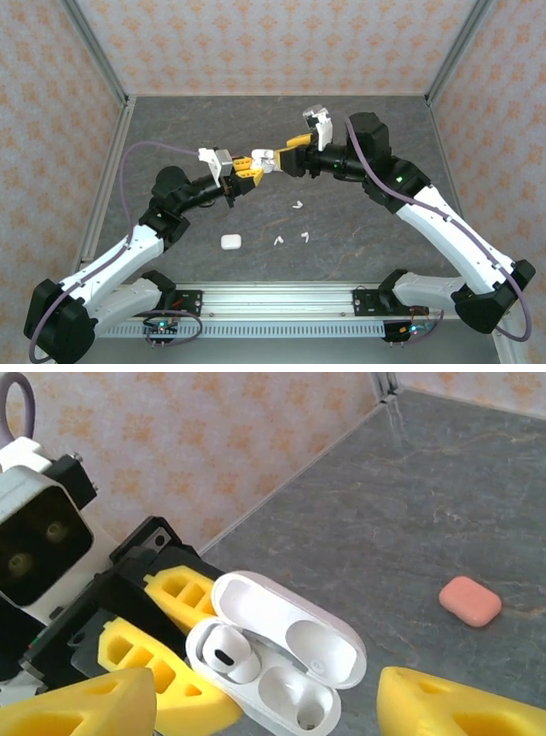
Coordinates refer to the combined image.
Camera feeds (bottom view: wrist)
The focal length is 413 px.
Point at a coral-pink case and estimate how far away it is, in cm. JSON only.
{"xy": [470, 600], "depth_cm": 44.6}
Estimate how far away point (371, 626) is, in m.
0.500
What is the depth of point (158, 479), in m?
0.728
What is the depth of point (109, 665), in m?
0.162
